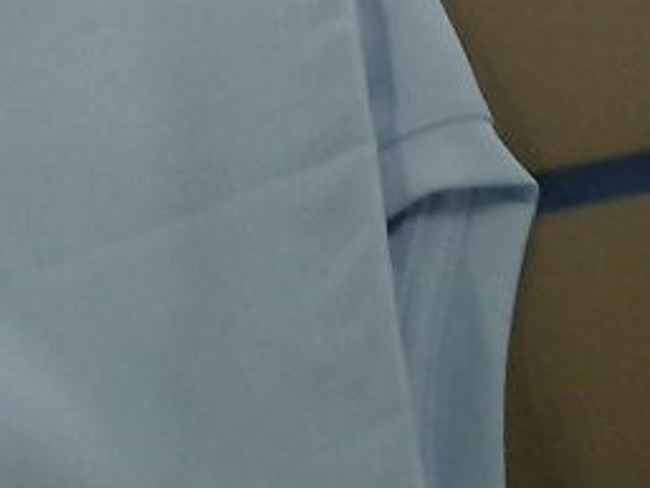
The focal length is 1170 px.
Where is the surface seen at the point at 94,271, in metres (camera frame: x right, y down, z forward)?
(-0.054, 0.006, 0.280)

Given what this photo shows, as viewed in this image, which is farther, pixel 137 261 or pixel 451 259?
pixel 137 261

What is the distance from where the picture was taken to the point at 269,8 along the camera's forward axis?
28.7 centimetres

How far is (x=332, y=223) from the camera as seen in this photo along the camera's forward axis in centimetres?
26.1

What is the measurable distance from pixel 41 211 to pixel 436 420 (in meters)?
0.113

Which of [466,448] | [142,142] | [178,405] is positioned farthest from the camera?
[142,142]

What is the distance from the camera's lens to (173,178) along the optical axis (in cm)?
28.1

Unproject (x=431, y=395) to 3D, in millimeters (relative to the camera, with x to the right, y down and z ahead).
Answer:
(22, 32, 246)

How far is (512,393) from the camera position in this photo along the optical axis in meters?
0.241

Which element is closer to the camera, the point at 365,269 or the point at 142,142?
the point at 365,269

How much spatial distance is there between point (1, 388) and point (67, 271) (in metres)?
0.030

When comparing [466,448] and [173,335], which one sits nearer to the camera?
[466,448]

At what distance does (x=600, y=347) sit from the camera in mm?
238

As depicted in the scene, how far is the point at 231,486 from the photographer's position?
0.822ft

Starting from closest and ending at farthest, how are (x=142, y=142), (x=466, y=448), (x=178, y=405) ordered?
(x=466, y=448)
(x=178, y=405)
(x=142, y=142)

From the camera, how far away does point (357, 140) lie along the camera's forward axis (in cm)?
26.5

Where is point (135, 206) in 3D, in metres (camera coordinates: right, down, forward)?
(-0.045, -0.009, 0.282)

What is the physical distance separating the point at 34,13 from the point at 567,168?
0.150 m

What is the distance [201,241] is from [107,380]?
37 mm

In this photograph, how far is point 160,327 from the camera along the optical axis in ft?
0.882

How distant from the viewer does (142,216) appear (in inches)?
11.03

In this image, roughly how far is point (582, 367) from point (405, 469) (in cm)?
4.2

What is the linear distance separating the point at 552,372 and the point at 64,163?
132mm
